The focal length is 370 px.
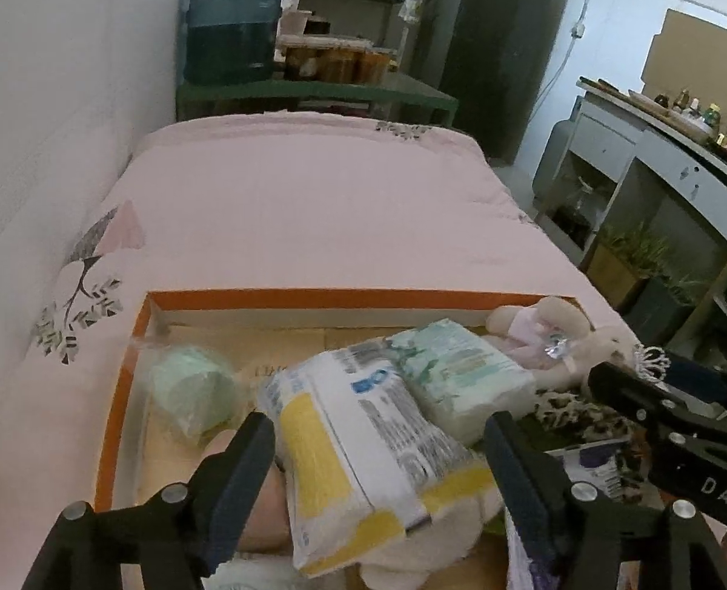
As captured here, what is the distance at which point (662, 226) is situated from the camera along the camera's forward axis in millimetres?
1127

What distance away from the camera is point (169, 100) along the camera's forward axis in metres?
0.725

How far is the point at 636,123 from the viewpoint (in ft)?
3.032

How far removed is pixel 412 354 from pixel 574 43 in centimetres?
239.4

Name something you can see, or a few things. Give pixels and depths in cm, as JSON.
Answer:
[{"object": "pink bed", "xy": [314, 212], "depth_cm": 34.5}, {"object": "orange-rimmed box", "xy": [326, 298], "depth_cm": 21.8}, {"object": "pale green-and-white pack", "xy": [465, 376], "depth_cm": 16.4}]

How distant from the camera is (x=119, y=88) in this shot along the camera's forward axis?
38.9 cm

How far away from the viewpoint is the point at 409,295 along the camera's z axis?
22.6 centimetres

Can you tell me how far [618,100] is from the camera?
94.8 cm

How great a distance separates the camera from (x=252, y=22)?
0.764 meters

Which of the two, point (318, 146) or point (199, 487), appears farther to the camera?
point (318, 146)

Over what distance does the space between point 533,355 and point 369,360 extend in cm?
10.0

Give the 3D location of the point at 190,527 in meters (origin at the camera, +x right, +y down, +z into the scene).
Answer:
(-0.038, 0.049, 0.063)

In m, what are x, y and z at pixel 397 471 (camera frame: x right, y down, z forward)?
(0.011, 0.058, 0.113)

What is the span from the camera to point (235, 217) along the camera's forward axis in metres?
0.324

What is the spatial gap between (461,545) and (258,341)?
158mm

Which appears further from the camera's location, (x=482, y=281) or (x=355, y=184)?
(x=355, y=184)

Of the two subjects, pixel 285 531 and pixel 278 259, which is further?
pixel 278 259

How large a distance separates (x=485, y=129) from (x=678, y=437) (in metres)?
2.369
